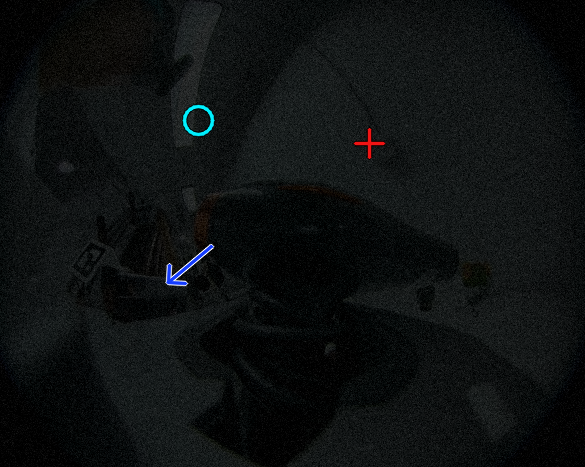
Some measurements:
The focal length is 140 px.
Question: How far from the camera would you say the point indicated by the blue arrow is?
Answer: I'd estimate 0.145 m.

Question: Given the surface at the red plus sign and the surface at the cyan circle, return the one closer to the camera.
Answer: The surface at the red plus sign sits closer.

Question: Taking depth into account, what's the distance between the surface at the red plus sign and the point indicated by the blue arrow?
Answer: Roughly 0.662 m.

